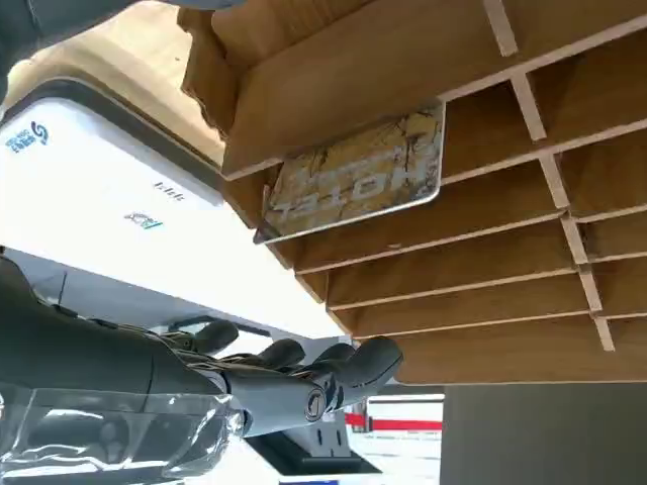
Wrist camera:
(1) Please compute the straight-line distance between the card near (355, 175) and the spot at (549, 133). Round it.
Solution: Roughly 0.05 metres.
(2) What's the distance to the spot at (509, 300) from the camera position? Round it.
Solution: Estimated at 0.18 metres.
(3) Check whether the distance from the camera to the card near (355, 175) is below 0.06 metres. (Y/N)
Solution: N.
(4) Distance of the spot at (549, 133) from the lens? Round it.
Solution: I'd estimate 0.12 metres.
